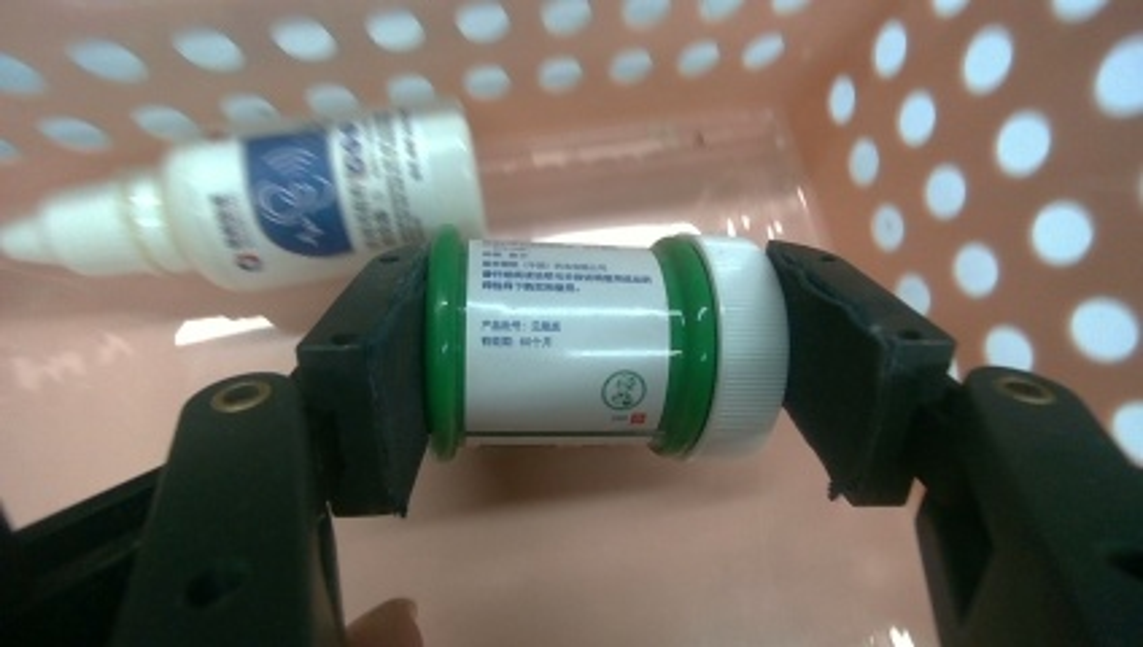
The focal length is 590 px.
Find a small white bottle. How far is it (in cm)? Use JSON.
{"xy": [262, 211], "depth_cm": 9.5}
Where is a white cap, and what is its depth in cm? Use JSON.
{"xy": [745, 276], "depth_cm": 9.6}
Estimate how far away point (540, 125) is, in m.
0.131
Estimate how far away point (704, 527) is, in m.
0.120
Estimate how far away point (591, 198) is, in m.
0.135
